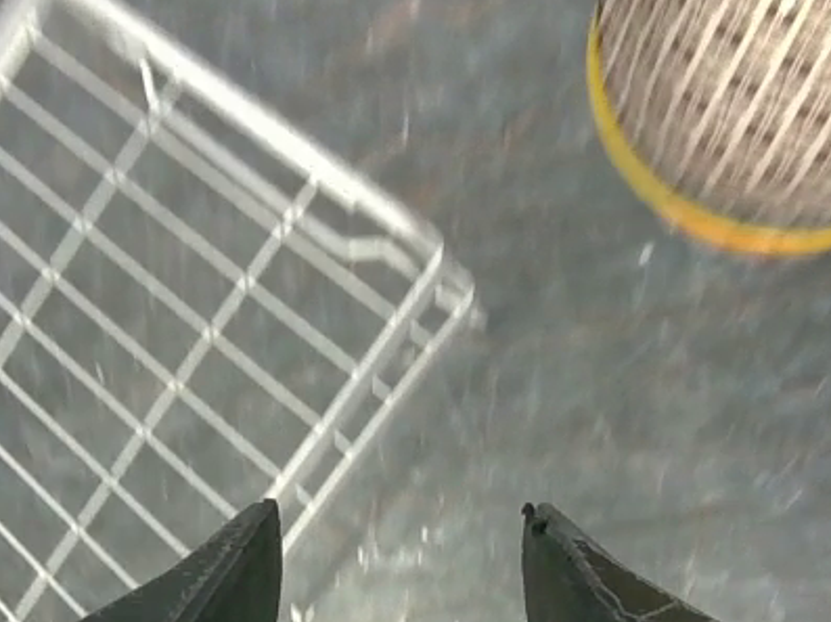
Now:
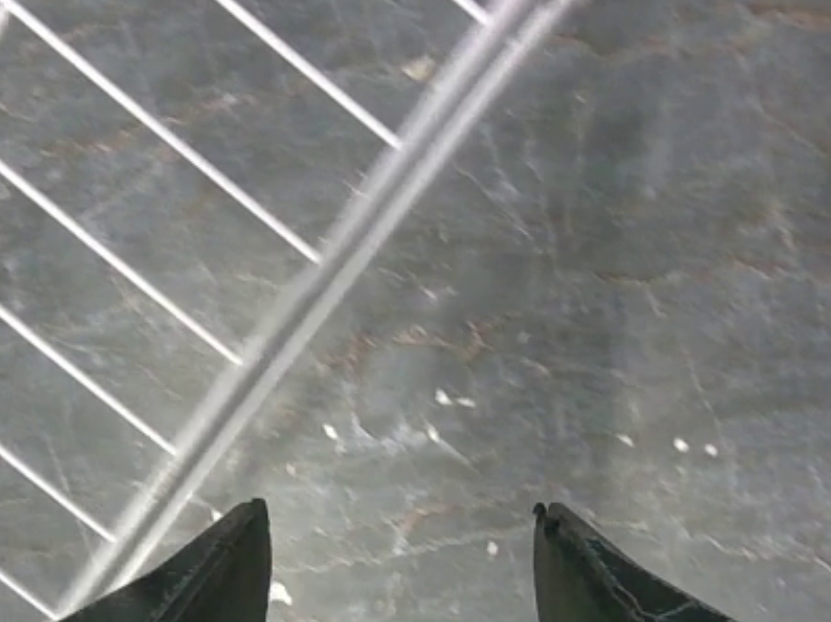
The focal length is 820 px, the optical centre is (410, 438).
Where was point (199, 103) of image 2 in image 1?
[297, 378]
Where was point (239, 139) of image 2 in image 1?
[316, 395]
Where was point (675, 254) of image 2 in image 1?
[547, 448]
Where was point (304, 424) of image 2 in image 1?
[345, 554]
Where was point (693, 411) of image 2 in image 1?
hidden
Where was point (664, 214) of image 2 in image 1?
[540, 426]
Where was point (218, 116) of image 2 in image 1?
[306, 384]
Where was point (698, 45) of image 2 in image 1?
[548, 341]
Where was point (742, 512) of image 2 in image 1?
hidden
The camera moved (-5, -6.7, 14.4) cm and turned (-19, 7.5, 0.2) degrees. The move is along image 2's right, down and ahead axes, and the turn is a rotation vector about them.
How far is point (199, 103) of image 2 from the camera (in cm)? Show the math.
Same point in image 1: (297, 378)
Lens distortion: small
Corrected for the turn = (297, 378) rotated by (19, -7.5, -0.2) degrees = (168, 81)
Shift in x = 168 - 199 = -31 px
Pixels from centre = 168 - 410 = -242 px
Depth = (focal length · move right - pixels from centre · move ahead) / shift = (820 · (-5) - (-242) · 14.4) / (-31) = (-4100 - (-3484.8)) / (-31) = -615.2 / (-31) = 19.8 cm
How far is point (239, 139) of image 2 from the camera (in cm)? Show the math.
Same point in image 1: (316, 395)
Lens distortion: small
Corrected for the turn = (316, 395) rotated by (19, -7.5, -0.2) degrees = (191, 102)
Shift in x = 191 - 239 = -48 px
Pixels from centre = 191 - 410 = -219 px
Depth = (focal length · move right - pixels from centre · move ahead) / shift = (820 · (-5) - (-219) · 14.4) / (-48) = (-4100 - (-3153.6)) / (-48) = -946.4 / (-48) = 19.7 cm
